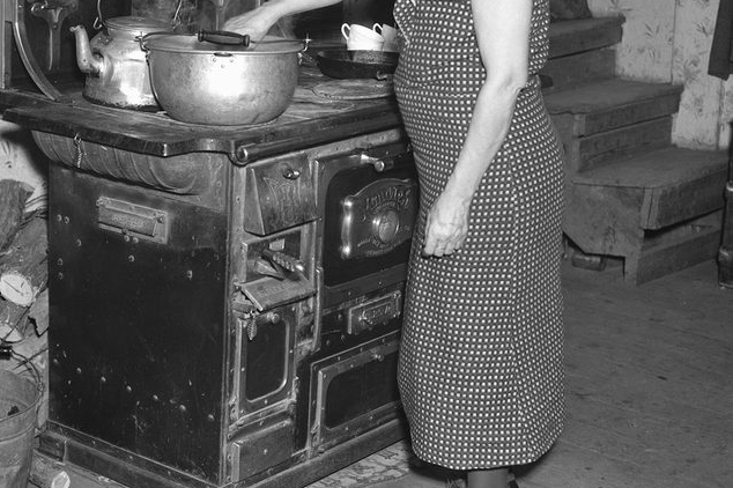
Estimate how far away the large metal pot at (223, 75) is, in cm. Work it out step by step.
Edges: (150, 78), (297, 83)
Real size ≈ 32.5 cm
Size in the image = √((297 - 150)² + (83 - 78)²) = 147 px
Focal length ≈ 1320 px
Depth = focal length · real size / size in the image = 1320 · 32.5 / 147 = 291.8 cm
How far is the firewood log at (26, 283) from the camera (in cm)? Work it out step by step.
Edges: (0, 282), (46, 282)
Real size ≈ 12.6 cm
Size in the image = 46 - 0 = 46 px
Depth = focal length · real size / size in the image = 1320 · 12.6 / 46 = 361.6 cm
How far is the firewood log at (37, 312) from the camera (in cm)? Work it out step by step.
Edges: (39, 293), (39, 336)
Real size ≈ 11.1 cm
Size in the image = 336 - 293 = 43 px
Depth = focal length · real size / size in the image = 1320 · 11.1 / 43 = 340.7 cm
